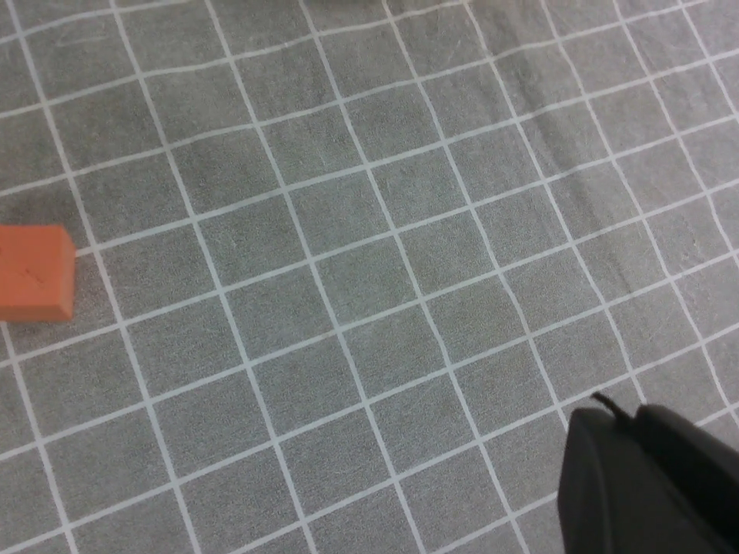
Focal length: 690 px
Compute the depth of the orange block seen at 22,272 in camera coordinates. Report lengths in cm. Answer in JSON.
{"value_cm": 29.2}
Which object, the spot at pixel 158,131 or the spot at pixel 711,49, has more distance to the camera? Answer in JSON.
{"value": "spot at pixel 711,49"}
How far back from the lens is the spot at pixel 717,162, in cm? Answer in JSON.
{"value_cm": 45.0}
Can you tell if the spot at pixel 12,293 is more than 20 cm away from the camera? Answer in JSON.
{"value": true}
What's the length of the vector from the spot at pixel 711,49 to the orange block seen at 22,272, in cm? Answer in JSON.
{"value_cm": 44.5}
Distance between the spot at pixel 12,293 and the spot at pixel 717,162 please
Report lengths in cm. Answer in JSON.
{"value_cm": 41.1}
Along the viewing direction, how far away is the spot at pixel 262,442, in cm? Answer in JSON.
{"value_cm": 32.7}
